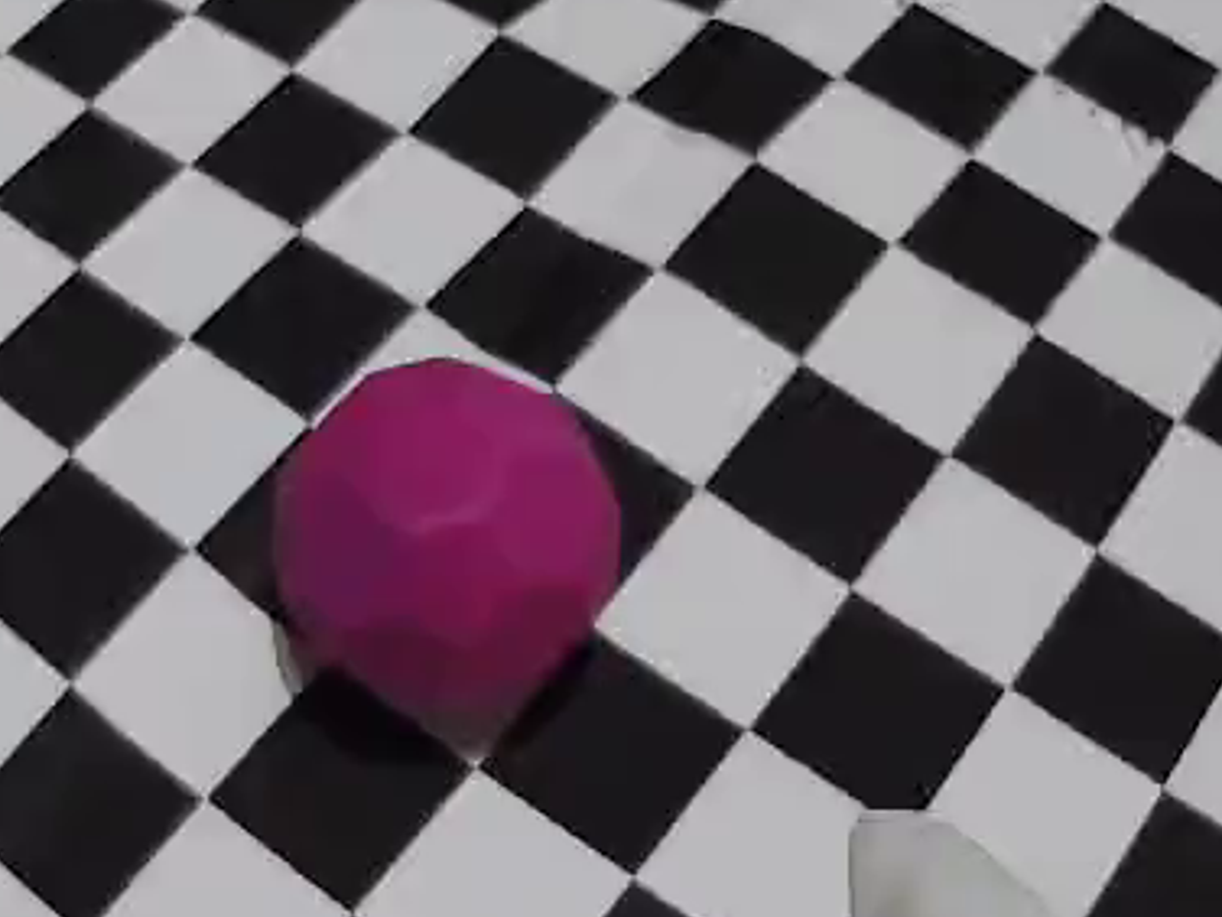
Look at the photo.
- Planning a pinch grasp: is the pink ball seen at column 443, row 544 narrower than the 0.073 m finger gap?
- Yes
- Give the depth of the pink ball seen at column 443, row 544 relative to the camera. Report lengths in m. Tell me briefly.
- From the lens, the pink ball seen at column 443, row 544 is about 0.159 m away.
